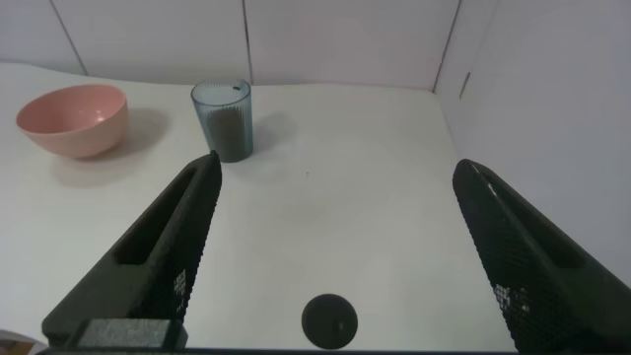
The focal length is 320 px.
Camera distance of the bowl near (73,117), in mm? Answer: Maybe 538 millimetres.
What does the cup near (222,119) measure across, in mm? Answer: It measures about 75 millimetres.
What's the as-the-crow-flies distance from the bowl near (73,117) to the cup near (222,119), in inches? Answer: 11.7 inches
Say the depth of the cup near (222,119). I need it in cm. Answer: 44.6 centimetres or so.
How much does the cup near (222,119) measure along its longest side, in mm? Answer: It comes to about 125 millimetres.
